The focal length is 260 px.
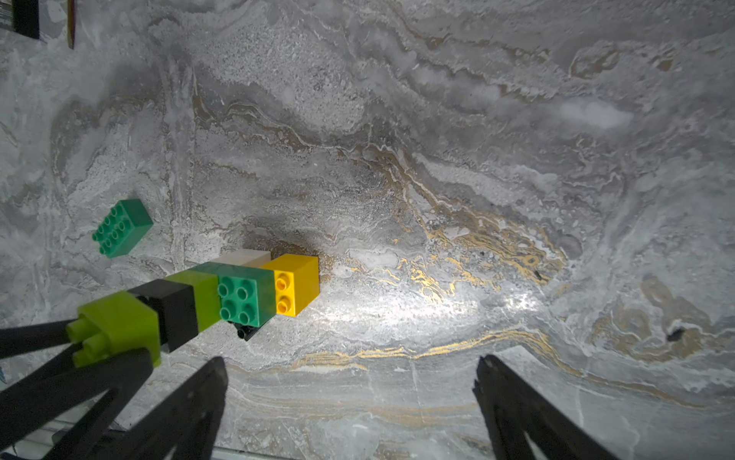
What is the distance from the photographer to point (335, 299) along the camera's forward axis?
0.218m

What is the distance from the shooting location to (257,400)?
26.5 centimetres

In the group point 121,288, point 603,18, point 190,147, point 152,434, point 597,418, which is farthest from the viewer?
point 121,288

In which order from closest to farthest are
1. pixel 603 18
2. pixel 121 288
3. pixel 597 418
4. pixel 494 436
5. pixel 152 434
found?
pixel 152 434
pixel 494 436
pixel 603 18
pixel 597 418
pixel 121 288

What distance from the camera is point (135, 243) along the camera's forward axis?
0.944 feet

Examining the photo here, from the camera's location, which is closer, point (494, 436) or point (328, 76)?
point (494, 436)

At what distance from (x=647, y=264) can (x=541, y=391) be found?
9.9cm

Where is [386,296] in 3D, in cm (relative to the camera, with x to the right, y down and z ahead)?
(2.3, 5.2, 20.2)

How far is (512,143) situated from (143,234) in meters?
0.358

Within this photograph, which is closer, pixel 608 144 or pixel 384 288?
pixel 608 144

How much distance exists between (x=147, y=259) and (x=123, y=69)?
7.27 inches

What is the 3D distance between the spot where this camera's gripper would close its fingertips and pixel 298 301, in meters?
0.104

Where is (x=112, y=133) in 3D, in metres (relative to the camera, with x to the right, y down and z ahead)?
(-0.263, -0.092, 0.277)

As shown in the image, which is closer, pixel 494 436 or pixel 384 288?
pixel 494 436

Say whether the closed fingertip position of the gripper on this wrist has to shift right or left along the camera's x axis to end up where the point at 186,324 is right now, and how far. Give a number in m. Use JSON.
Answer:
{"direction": "left", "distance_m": 0.109}

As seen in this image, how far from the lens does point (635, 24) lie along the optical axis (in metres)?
0.133

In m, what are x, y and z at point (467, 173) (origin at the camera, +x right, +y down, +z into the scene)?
(0.074, -0.032, 0.170)

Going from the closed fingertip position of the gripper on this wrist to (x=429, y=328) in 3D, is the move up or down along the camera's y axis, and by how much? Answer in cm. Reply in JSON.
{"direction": "down", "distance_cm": 2.2}

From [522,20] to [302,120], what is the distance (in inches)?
6.01

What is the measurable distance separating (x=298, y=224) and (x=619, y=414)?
0.251 m

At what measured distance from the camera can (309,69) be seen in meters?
0.195

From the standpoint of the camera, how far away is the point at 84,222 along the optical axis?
31.6 centimetres

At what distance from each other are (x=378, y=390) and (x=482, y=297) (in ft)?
0.377

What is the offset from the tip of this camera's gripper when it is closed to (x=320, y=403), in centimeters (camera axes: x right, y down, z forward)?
(-3.4, 10.5, 14.4)

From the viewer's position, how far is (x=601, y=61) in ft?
0.458

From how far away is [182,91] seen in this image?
0.237 m

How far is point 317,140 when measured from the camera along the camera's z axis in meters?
0.201
